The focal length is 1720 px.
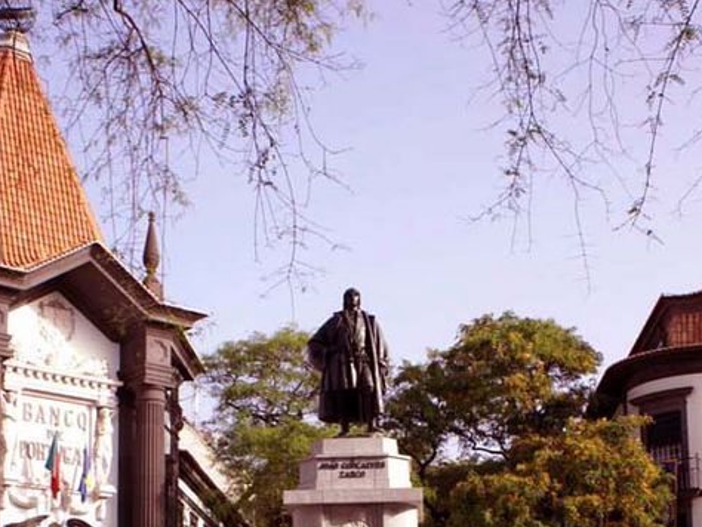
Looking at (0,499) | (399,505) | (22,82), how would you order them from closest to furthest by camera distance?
(399,505)
(0,499)
(22,82)

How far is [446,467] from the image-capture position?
1767 inches

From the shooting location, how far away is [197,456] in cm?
6897

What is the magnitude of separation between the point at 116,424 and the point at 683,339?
18.2 m

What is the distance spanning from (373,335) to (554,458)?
19.2 m

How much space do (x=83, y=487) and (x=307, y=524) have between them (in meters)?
15.5

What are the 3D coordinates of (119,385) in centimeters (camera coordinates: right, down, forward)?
(-518, 273, 3836)

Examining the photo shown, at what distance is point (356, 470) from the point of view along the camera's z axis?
2234cm

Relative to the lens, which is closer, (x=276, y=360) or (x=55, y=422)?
(x=55, y=422)

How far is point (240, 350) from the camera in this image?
46974 mm

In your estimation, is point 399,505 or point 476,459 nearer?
point 399,505

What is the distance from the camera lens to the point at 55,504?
36315 mm

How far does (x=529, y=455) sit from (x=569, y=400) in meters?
3.05

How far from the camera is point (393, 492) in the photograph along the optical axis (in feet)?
72.7

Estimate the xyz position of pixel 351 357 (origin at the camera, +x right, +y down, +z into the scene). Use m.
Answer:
(0.01, 1.27, 23.22)

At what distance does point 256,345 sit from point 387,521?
24773 millimetres

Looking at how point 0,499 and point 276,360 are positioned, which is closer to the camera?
point 0,499

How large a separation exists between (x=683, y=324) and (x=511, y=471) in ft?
30.8

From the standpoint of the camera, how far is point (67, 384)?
123 ft

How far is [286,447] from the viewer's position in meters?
42.5

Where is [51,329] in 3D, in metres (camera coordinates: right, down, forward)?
(-6.52, 1.43, 37.36)

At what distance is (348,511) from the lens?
73.2 feet

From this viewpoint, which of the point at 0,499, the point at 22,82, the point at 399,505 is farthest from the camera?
the point at 22,82
